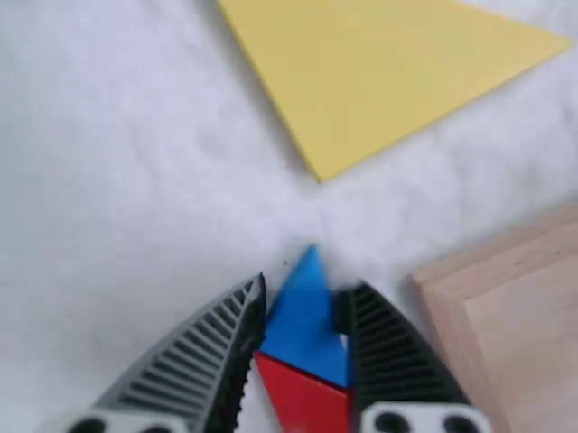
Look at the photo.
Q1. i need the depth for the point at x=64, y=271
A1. I'd estimate 11.9 centimetres.

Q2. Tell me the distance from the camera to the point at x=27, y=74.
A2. About 10.4 centimetres.

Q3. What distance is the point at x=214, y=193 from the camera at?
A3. The point at x=214, y=193 sits about 11.2 centimetres away.

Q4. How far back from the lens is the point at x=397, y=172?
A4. 11.0 centimetres.

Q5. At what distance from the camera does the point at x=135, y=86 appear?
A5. It's about 10.5 centimetres away.

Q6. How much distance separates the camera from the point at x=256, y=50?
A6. The point at x=256, y=50 sits about 10.0 centimetres away.

